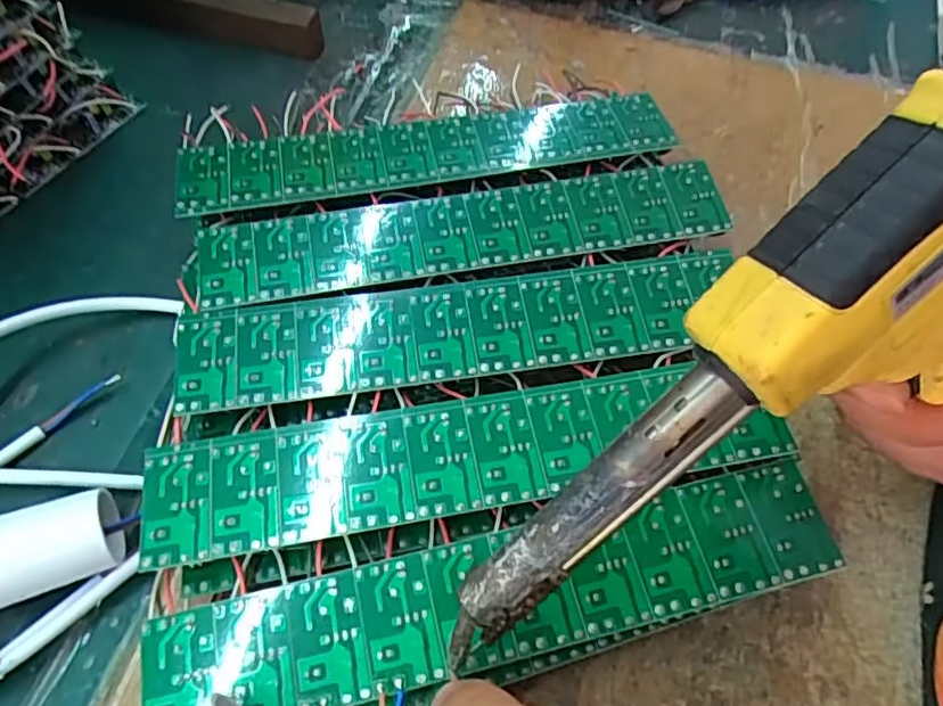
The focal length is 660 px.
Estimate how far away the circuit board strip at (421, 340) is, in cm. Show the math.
Opposite edges: (177, 367), (696, 300)
Actual span ≈ 18.5 cm
Apparent span = sqrt((696 - 177)^2 + (367 - 300)^2) = 523 px
Depth = focal length * actual span / apparent span = 660 * 18.5 / 523 = 23.3 cm
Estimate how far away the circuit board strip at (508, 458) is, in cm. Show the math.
Opposite edges: (142, 536), (784, 420)
Actual span ≈ 20.9 cm
Apparent span = sqrt((784 - 142)^2 + (536 - 420)^2) = 652 px
Depth = focal length * actual span / apparent span = 660 * 20.9 / 652 = 21.2 cm
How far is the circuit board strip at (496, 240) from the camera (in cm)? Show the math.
Opposite edges: (198, 271), (719, 196)
Actual span ≈ 20.3 cm
Apparent span = sqrt((719 - 198)^2 + (271 - 196)^2) = 526 px
Depth = focal length * actual span / apparent span = 660 * 20.3 / 526 = 25.5 cm
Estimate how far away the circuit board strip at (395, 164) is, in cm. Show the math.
Opposite edges: (174, 186), (667, 119)
Actual span ≈ 20.6 cm
Apparent span = sqrt((667 - 174)^2 + (186 - 119)^2) = 498 px
Depth = focal length * actual span / apparent span = 660 * 20.6 / 498 = 27.3 cm
